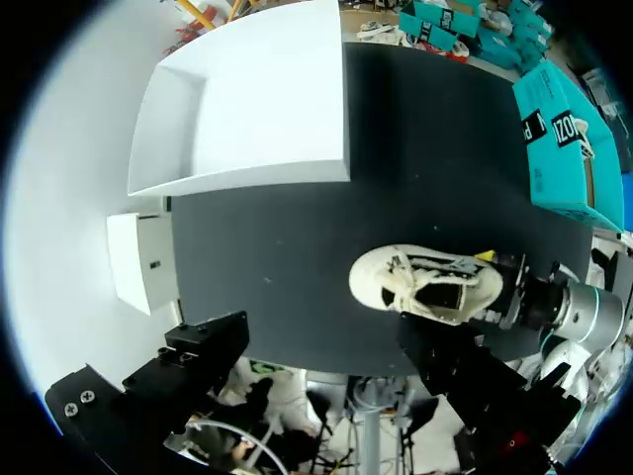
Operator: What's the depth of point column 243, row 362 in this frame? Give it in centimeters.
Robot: Looks like 133.8 cm.
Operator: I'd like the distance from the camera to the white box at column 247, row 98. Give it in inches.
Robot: Its depth is about 12.6 in.
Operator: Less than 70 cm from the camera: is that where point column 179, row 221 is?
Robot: Yep
